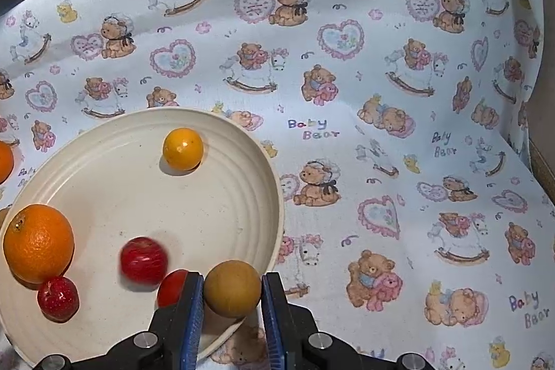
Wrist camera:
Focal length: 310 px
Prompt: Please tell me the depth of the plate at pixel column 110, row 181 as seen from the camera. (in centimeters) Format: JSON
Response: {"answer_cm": 21.4}

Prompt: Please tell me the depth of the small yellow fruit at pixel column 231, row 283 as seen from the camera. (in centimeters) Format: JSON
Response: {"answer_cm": 11.1}

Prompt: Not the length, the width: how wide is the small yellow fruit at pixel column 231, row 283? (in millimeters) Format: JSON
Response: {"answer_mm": 22}

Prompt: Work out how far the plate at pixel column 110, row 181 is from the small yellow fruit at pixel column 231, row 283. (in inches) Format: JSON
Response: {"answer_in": 5.6}

